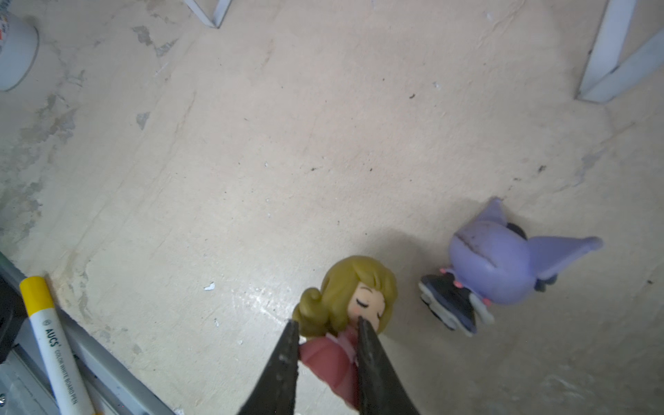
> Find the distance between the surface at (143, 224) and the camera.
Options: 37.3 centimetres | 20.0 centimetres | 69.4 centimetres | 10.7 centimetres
20.0 centimetres
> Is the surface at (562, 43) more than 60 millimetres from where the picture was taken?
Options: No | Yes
Yes
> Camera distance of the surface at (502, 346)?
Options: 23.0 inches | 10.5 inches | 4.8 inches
4.8 inches
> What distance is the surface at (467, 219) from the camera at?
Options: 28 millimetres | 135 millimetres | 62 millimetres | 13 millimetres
135 millimetres
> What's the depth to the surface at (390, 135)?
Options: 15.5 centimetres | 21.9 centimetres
15.5 centimetres
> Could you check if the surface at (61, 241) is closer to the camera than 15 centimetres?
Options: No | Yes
No
